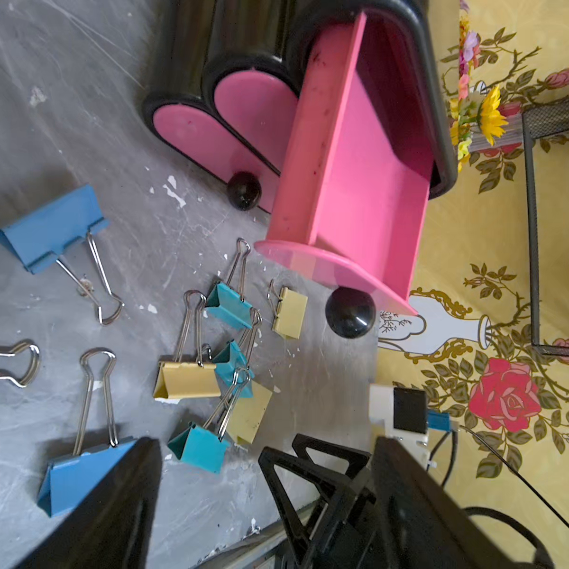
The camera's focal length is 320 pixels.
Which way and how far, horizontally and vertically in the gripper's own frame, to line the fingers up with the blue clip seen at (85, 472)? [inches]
4.0 left / 3.5 down

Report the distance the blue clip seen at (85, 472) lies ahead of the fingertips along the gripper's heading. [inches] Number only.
2.1

